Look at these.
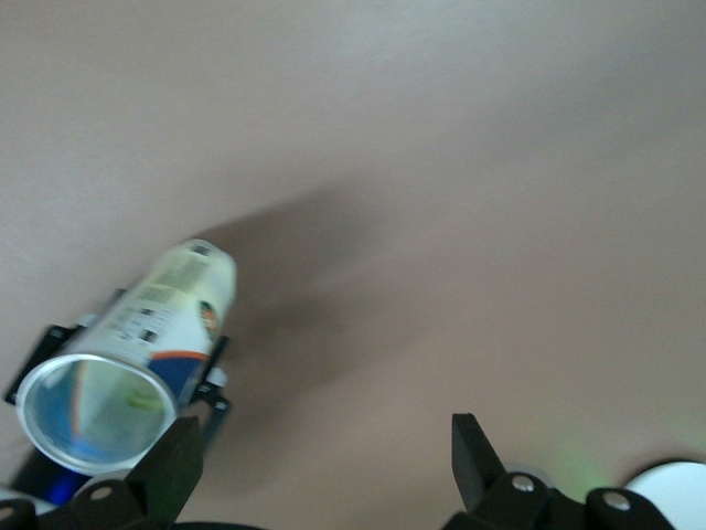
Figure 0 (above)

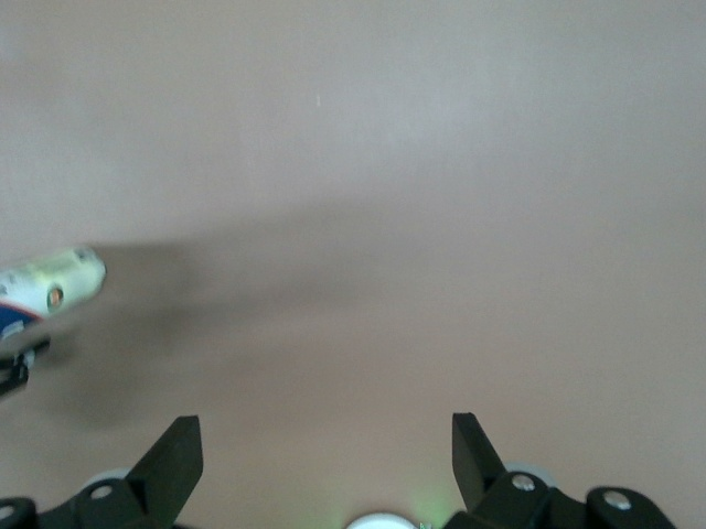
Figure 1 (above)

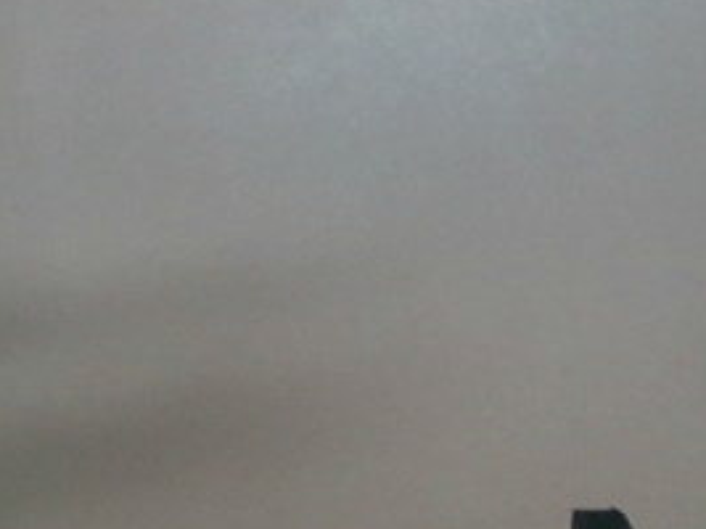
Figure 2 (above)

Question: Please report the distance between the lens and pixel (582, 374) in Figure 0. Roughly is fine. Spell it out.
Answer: Four hundred eighty-seven millimetres.

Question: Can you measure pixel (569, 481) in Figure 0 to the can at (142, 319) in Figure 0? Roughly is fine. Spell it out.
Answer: Five hundred sixty-two millimetres.

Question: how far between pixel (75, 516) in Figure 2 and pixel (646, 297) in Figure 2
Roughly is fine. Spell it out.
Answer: Three hundred ninety-four millimetres.

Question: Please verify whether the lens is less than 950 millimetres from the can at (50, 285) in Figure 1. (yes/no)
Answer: Yes.

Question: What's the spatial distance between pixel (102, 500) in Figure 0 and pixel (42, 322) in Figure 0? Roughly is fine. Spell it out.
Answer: Three hundred ninety-eight millimetres.

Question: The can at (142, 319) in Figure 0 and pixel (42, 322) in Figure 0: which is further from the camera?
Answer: Pixel (42, 322) in Figure 0.

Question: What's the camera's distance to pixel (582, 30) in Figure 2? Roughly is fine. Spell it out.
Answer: Six hundred forty-six millimetres.

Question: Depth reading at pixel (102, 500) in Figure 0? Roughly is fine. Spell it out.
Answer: One hundred millimetres.

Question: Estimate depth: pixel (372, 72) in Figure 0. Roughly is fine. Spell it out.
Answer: Three hundred fifty-six millimetres.

